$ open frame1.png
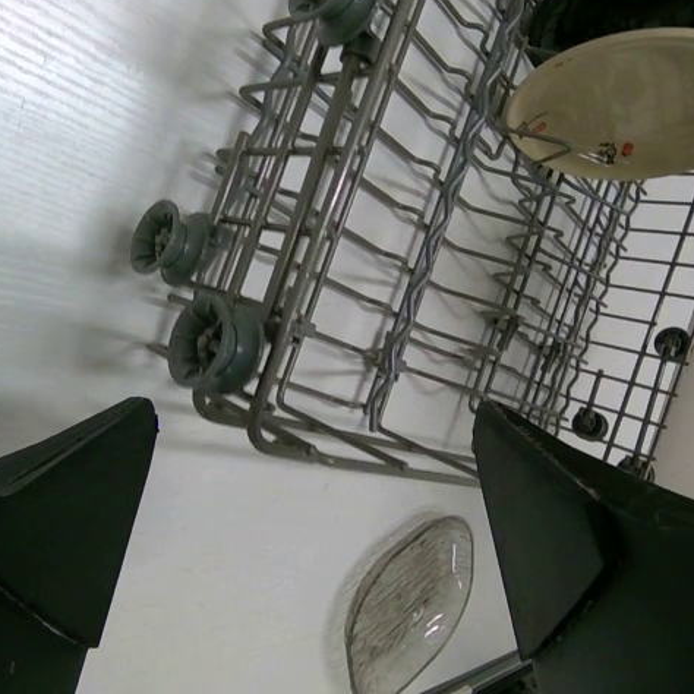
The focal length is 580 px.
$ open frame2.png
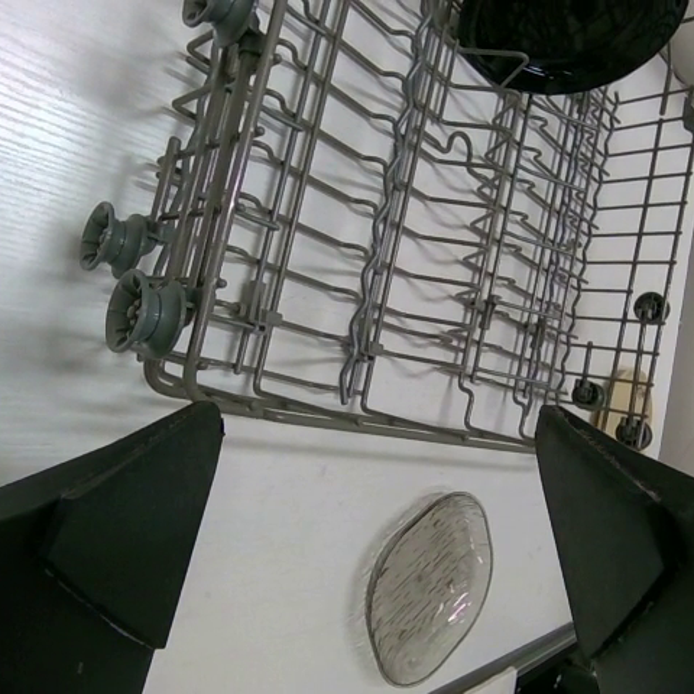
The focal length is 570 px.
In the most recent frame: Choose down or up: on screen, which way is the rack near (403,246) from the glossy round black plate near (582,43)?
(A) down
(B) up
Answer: A
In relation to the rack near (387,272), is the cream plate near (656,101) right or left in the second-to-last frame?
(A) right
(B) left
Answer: A
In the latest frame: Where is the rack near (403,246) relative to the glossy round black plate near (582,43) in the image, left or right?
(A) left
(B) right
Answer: A
